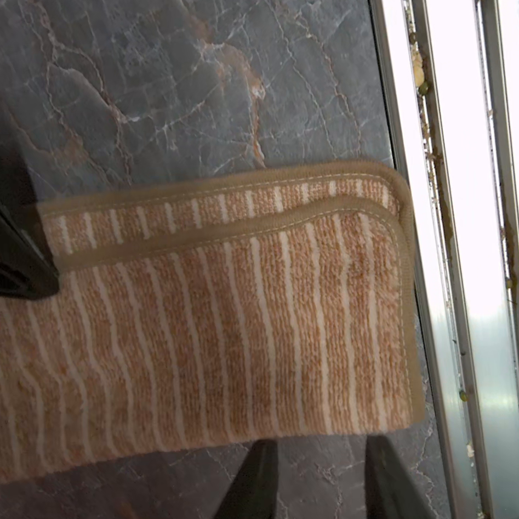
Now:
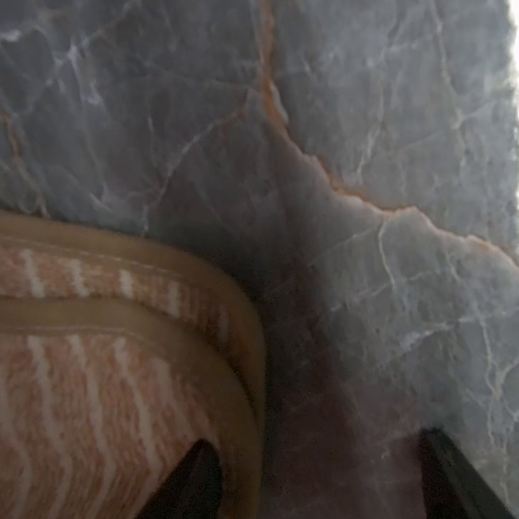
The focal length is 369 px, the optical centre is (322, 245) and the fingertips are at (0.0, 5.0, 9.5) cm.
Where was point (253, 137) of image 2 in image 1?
[248, 165]
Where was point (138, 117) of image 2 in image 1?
[194, 155]
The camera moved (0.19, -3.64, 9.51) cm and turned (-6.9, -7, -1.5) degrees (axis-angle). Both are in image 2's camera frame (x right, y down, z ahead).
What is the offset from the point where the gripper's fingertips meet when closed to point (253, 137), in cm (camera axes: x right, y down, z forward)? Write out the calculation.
Match in image 1: (248, 165)
Lens distortion: small
Without the rotation = (248, 165) rotated by (6.9, 7, 1.5) degrees = (295, 117)
Shift in x = 295 - 253 = 42 px
Pixels from centre = 295 - 322 = -27 px
Depth = (focal length × move right - pixels from centre × move ahead) / shift = (369 × 0.19 - (-27) × 9.51) / 42 = (70.11 - (-256.77)) / 42 = 326.88 / 42 = 7.8 cm
Right of the camera ≈ -1.5 cm
Down from the camera ≈ -2.1 cm
Offset = (right, down, depth) - fingertips = (-1.5, -2.1, 7.8) - (0.0, 5.0, 9.5) = (-1.5, -7.1, -1.7) cm
Would the fingertips close on that exact spot? no
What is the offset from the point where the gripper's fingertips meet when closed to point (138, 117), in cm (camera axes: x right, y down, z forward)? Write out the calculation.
Match in image 1: (194, 155)
Lens distortion: small
Without the rotation = (194, 155) rotated by (6.9, 7, 1.5) degrees = (242, 107)
Shift in x = 242 - 138 = 104 px
Pixels from centre = 242 - 322 = -80 px
Depth = (focal length × move right - pixels from centre × move ahead) / shift = (369 × 0.19 - (-80) × 9.51) / 104 = (70.11 - (-760.8)) / 104 = 830.91 / 104 = 8.0 cm
Right of the camera ≈ -4.0 cm
Down from the camera ≈ -2.6 cm
Offset = (right, down, depth) - fingertips = (-4.0, -2.6, 8.0) - (0.0, 5.0, 9.5) = (-4.0, -7.6, -1.5) cm
Would the fingertips close on that exact spot? no
